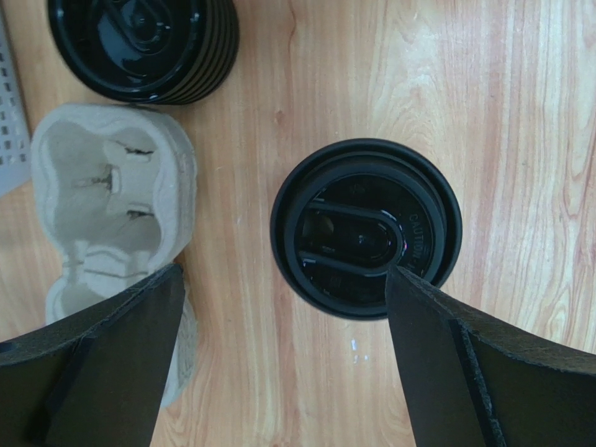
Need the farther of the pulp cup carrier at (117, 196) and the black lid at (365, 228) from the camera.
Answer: the pulp cup carrier
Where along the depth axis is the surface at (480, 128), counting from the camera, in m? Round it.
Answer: 0.26 metres
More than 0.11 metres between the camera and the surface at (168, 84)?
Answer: yes
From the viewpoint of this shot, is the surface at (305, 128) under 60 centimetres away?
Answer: yes
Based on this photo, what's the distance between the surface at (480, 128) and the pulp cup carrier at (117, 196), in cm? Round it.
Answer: 26 centimetres
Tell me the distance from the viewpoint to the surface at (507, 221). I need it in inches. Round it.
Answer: 10 inches
